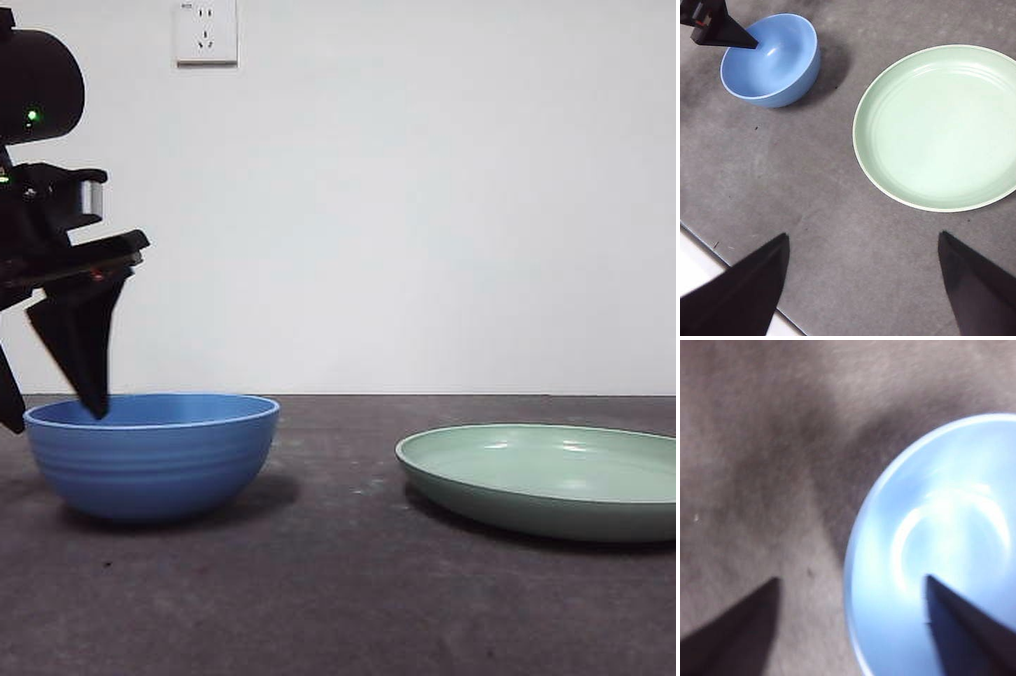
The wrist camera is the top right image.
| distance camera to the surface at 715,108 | 47.8 cm |
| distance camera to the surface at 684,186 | 43.5 cm |
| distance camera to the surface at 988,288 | 8.0 cm |
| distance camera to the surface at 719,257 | 37.7 cm |
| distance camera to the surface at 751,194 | 39.6 cm |
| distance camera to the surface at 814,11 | 50.1 cm |
